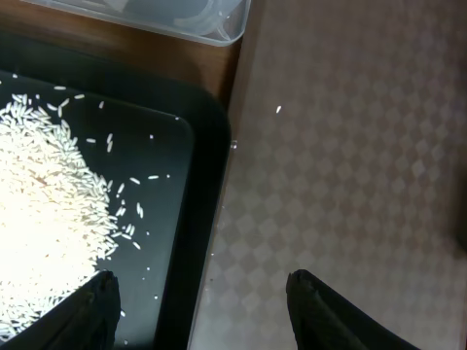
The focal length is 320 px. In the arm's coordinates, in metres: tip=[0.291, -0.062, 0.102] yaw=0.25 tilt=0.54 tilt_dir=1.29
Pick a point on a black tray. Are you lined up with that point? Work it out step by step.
Black tray: pixel (156, 106)
Spot straight below the gripper: (149, 227)
Offset right in the image ≈ 0.003 m
Offset up in the image ≈ 0.077 m
Image right, in the arm's axes = (cos(yaw), sin(yaw)) = (cos(0.25), sin(0.25)) = (0.969, 0.247)
Image up, in the arm's axes = (-sin(yaw), cos(yaw)) = (-0.247, 0.969)
Move = offset right × image right + offset up × image up = 0.003 × (0.969, 0.247) + 0.077 × (-0.247, 0.969) = (-0.016, 0.075) m
Goal = tip + move = (0.291, -0.062) + (-0.016, 0.075) = (0.275, 0.013) m
Length of the move = √((-0.016)² + 0.075²) = 0.077 m
Lined up (within 0.02 m)? 0.077 ≥ 0.02, so no
